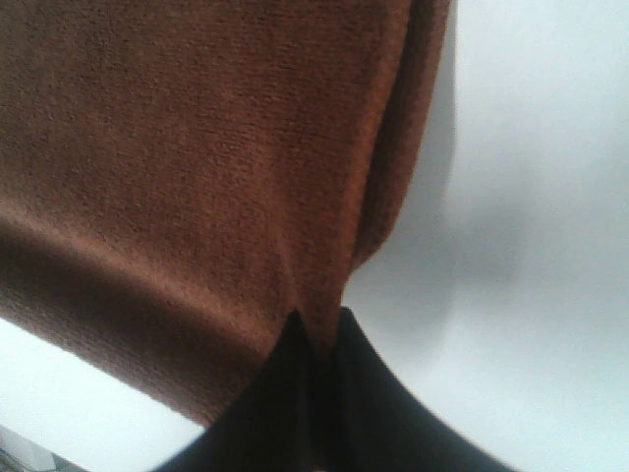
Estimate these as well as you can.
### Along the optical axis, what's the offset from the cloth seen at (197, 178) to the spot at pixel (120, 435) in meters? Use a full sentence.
With the cloth seen at (197, 178) set to zero depth, the spot at pixel (120, 435) sits at 0.086 m.

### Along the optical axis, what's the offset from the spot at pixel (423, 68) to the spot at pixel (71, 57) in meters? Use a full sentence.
With the spot at pixel (423, 68) set to zero depth, the spot at pixel (71, 57) sits at 0.045 m.

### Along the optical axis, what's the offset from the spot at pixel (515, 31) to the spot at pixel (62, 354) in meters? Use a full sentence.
With the spot at pixel (515, 31) set to zero depth, the spot at pixel (62, 354) sits at 0.123 m.

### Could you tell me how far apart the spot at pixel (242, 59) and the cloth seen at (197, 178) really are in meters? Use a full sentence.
From the spot at pixel (242, 59) to the cloth seen at (197, 178) it is 0.039 m.

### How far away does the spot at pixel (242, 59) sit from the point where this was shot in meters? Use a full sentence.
The camera is separated from the spot at pixel (242, 59) by 0.138 m.

